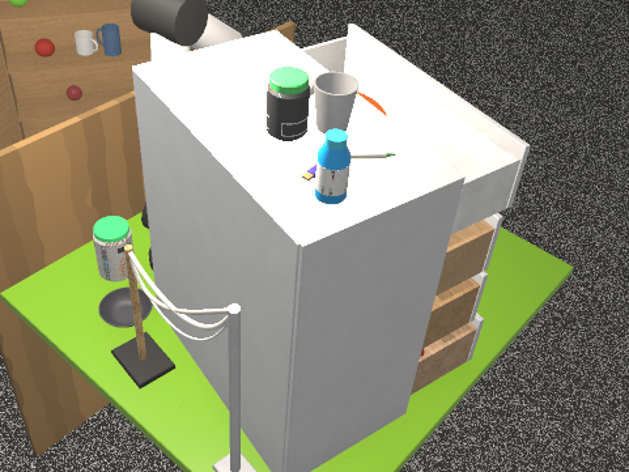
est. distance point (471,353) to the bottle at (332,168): 0.75 metres
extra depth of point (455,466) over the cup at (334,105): 1.16 metres
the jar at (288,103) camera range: 1.08 metres
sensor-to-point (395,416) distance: 1.49 metres
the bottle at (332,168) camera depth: 0.99 metres
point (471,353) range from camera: 1.59 metres
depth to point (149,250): 1.76 metres
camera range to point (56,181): 1.73 metres
